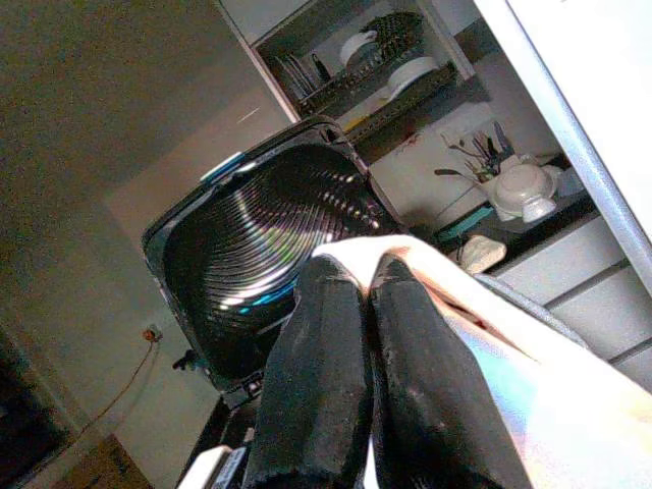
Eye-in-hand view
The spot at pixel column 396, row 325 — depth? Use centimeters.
About 6.9 centimeters from the camera.
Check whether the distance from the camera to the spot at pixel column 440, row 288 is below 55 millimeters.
No.
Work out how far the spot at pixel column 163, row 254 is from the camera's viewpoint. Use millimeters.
It's roughly 881 millimeters from the lens.
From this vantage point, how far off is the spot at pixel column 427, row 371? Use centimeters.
6.1 centimeters from the camera.
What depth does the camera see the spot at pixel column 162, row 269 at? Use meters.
It's about 0.881 meters away.
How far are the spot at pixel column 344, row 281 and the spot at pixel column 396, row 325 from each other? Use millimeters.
Roughly 15 millimeters.
